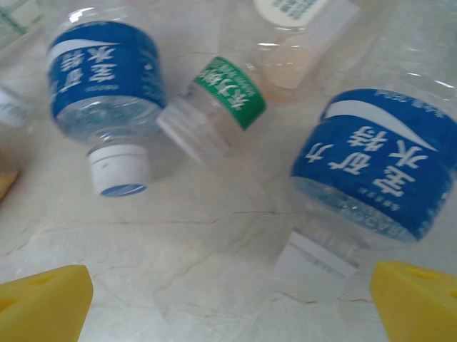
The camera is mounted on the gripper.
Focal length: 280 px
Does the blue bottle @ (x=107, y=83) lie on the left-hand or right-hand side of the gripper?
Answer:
Left, as far as I can tell.
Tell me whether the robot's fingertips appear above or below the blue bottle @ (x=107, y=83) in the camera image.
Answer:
The robot's fingertips appear below the blue bottle @ (x=107, y=83) in the camera image.
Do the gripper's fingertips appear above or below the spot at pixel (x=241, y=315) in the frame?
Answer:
The gripper's fingertips appear above the spot at pixel (x=241, y=315) in the frame.
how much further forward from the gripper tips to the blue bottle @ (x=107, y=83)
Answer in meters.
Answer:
0.075 meters or so.
